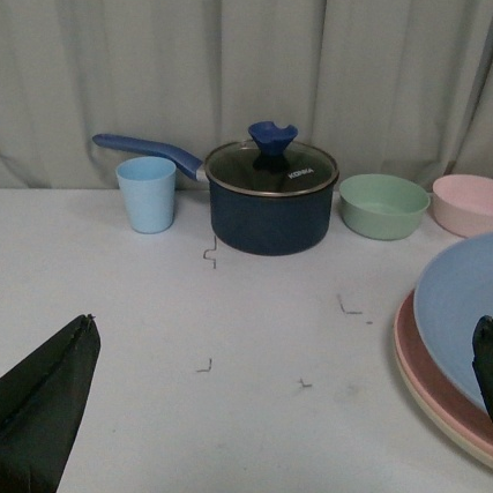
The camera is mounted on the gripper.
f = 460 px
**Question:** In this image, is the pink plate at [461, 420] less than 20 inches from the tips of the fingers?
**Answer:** yes

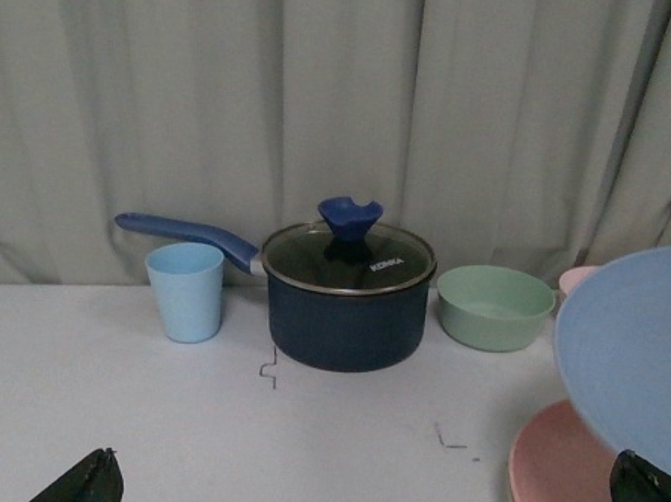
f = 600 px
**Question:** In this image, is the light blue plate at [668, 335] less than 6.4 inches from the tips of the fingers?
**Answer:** no

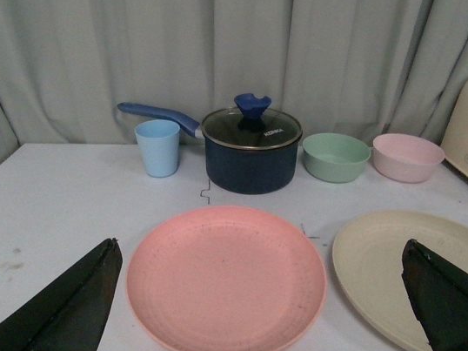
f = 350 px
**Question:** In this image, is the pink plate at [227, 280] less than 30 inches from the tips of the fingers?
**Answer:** yes

